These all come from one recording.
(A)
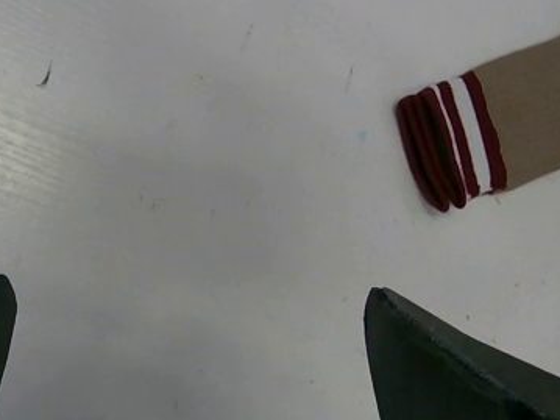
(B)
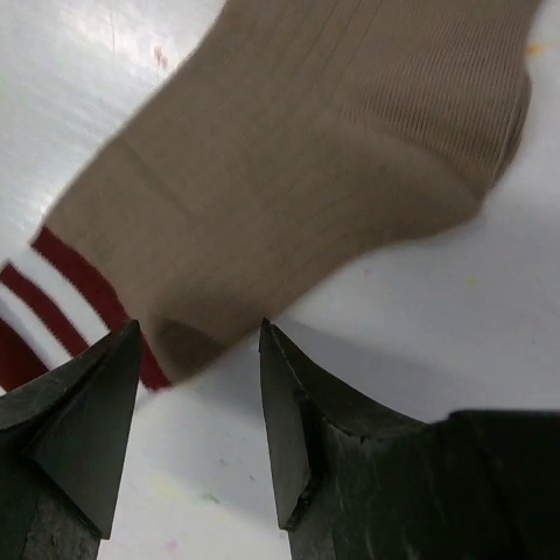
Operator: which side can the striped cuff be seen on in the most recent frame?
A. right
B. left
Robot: B
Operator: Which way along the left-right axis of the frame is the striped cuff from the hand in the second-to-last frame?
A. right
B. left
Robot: A
